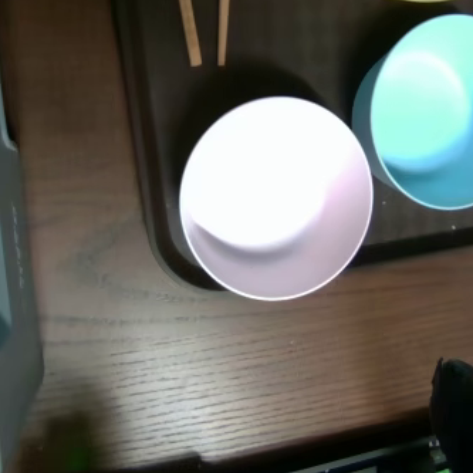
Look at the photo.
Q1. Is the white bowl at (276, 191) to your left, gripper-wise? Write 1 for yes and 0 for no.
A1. 0

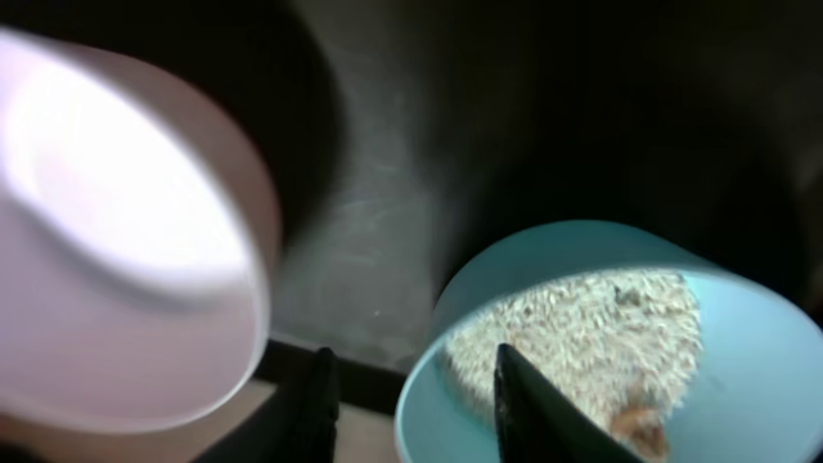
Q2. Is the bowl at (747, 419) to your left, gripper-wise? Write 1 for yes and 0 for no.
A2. 0

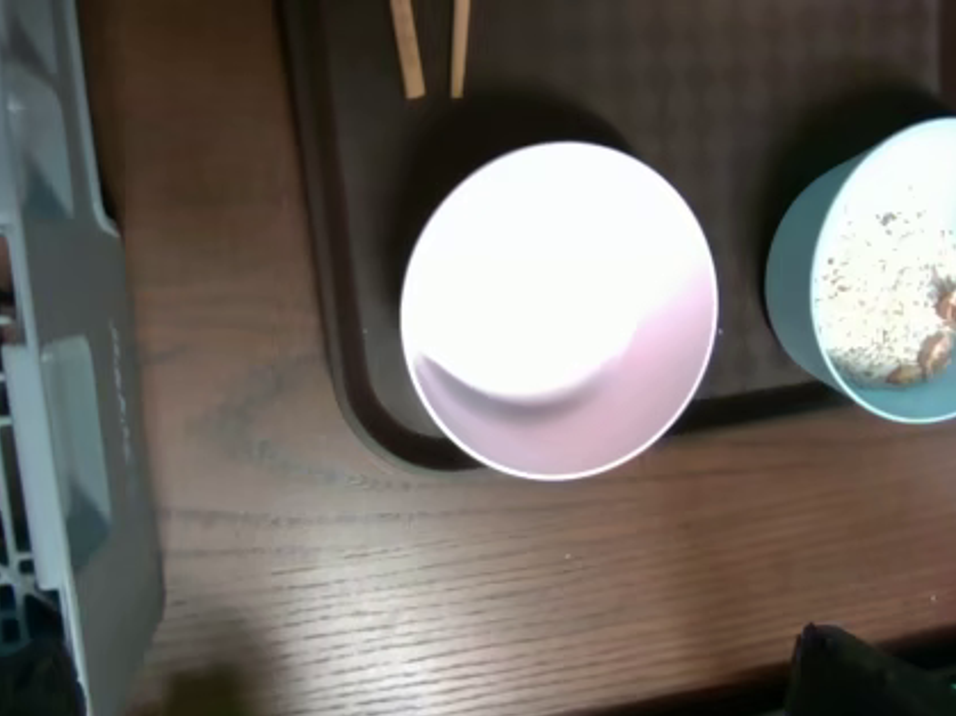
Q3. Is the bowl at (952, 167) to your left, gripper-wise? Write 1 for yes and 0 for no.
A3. 0

